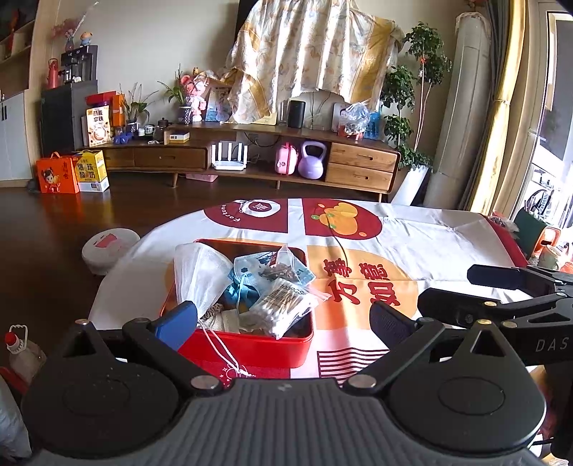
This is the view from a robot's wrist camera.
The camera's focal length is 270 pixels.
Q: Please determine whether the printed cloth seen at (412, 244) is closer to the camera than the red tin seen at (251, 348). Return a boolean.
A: False
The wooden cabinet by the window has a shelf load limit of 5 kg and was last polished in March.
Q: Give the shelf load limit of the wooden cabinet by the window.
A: 5 kg
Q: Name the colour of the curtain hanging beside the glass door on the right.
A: The curtain is yellow.
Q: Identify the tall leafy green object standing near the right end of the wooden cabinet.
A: It is a potted plant.
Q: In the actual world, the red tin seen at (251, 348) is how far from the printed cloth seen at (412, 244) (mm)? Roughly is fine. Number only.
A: 498
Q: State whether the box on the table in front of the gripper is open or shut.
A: It is open.
